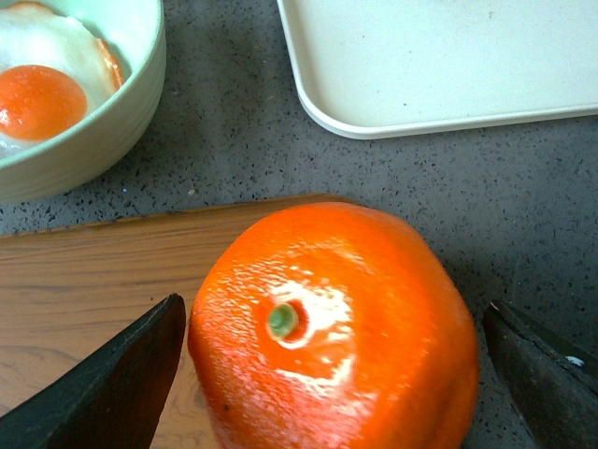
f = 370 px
1. Ranking the spot at <530, 194> and the spot at <321, 347> by distance from the camera, which comes out farther?
the spot at <530, 194>
2. What distance is the spot at <476, 114> from the camera at? A rough figure will do.
roughly 19 centimetres
3. How far off is the spot at <568, 339> from whoever took this picture? A rough figure will do.
roughly 15 centimetres
4. depth from camera for the spot at <120, 34>
A rough figure will do.
roughly 17 centimetres
5. From where this photo was taken, how far away is the spot at <38, 56>? A rough figure will do.
roughly 16 centimetres
6. Find the depth of the spot at <499, 71>. A rough figure will do.
roughly 21 centimetres
